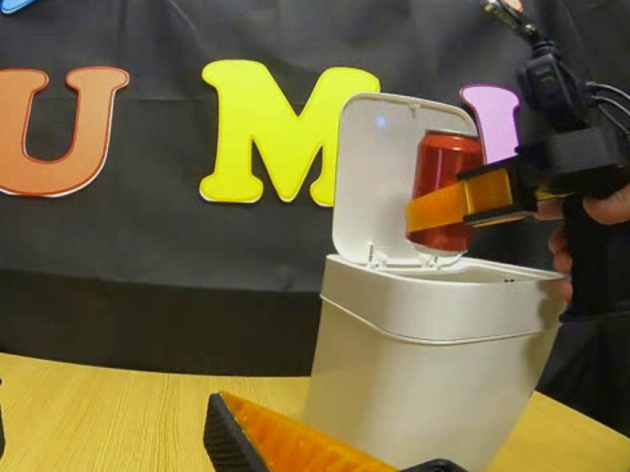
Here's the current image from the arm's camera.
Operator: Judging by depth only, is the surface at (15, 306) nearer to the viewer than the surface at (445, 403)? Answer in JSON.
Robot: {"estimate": false}
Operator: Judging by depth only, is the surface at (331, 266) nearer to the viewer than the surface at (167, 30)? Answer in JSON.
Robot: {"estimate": true}
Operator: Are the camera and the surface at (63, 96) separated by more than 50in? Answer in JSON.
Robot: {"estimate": false}
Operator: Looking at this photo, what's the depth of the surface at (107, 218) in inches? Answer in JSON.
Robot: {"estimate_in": 24.9}
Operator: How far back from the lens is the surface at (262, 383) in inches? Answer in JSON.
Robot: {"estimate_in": 25.8}
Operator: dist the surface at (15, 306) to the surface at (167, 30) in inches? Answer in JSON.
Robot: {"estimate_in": 25.2}
